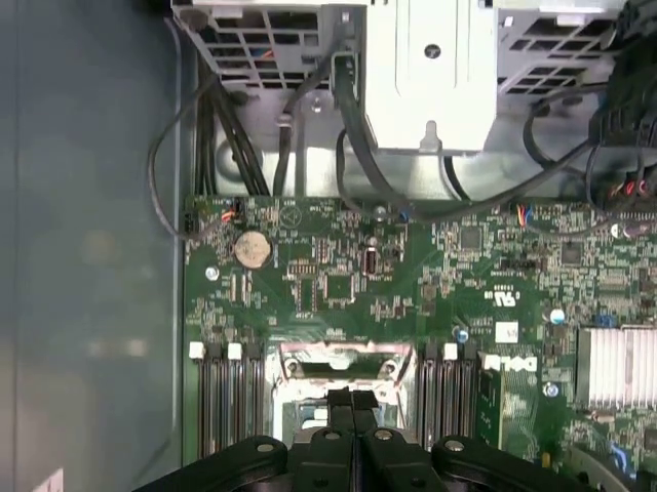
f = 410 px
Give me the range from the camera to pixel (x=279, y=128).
24.7 cm
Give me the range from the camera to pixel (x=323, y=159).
24.5 cm
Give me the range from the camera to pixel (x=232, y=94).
24.0 cm
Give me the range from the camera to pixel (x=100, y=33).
15.0 cm
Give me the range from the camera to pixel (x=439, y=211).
22.4 cm
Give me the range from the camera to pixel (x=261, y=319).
23.3 cm
